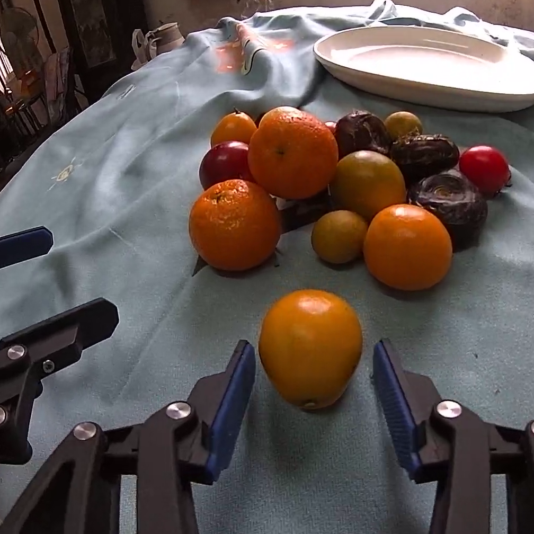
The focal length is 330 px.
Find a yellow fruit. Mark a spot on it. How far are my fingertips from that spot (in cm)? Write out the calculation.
Where the fingertips would meet: pixel (317, 355), depth ≈ 12.9 cm
Yellow fruit: pixel (311, 335), depth ≈ 10.1 cm
Forward = object depth − fingertip depth = 10.1 − 12.9 = -2.8 cm
Right of the fingertips ≈ -0.2 cm
Down from the fingertips ≈ -1.5 cm
Straight-line distance = √(forward² + right² + down²) = √((-2.8)² + (-0.2)² + (-1.5)²) = 3.2 cm
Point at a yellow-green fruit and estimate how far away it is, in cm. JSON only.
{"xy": [402, 124], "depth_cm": 19.1}
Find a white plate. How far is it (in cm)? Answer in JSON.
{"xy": [431, 67], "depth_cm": 29.9}
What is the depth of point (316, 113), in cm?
24.0
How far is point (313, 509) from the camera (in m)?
0.090
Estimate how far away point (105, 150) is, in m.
0.272
